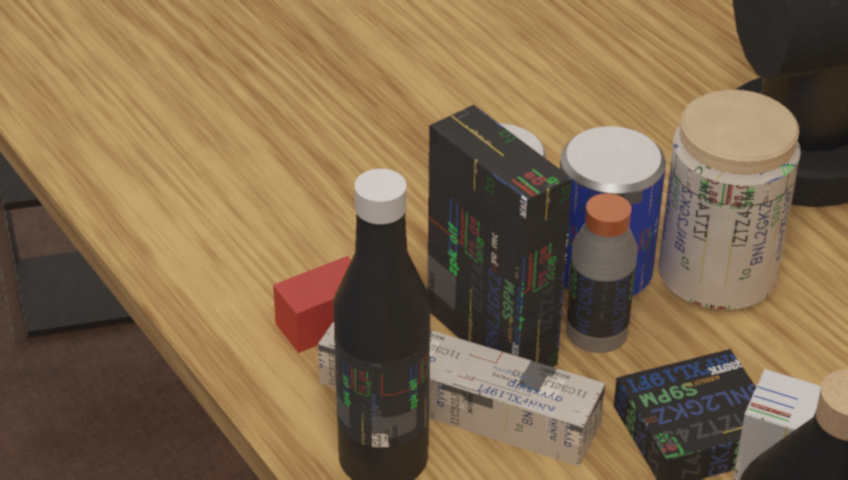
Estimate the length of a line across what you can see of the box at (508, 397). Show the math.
Real size ≈ 5.6 cm
Endpoints: (496, 439), (521, 358)
Size in pixels = √((521 − 496)² + (439 − 358)²) = 85 px
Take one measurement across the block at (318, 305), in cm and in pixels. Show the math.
Real size ≈ 4.3 cm
Endpoints: (305, 272), (327, 329)
Size in pixels = √((327 − 305)² + (329 − 272)²) = 61 px
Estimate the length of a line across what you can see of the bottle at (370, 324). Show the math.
Real size ≈ 5.8 cm
Endpoints: (334, 324), (429, 324)
Size in pixels = 429 − 334 = 95 px
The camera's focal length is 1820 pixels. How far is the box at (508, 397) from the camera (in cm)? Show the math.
Depth = focal length × real size ÷ size in pixels = 1820 × 5.6 ÷ 85 = 119.9 cm
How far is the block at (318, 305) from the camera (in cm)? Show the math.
Depth = focal length × real size ÷ size in pixels = 1820 × 4.3 ÷ 61 = 128.3 cm
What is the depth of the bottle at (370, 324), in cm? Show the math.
Depth = focal length × real size ÷ size in pixels = 1820 × 5.8 ÷ 95 = 111.1 cm
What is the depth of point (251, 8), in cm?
161.0
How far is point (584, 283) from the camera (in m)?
1.247
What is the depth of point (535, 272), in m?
1.195
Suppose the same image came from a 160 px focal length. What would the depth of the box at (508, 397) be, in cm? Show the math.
Depth = focal length × real size ÷ size in pixels = 160 × 5.6 ÷ 85 = 10.5 cm
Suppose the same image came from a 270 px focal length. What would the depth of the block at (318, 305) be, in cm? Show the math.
Depth = focal length × real size ÷ size in pixels = 270 × 4.3 ÷ 61 = 19.0 cm
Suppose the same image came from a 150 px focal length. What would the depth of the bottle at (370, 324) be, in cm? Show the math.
Depth = focal length × real size ÷ size in pixels = 150 × 5.8 ÷ 95 = 9.2 cm
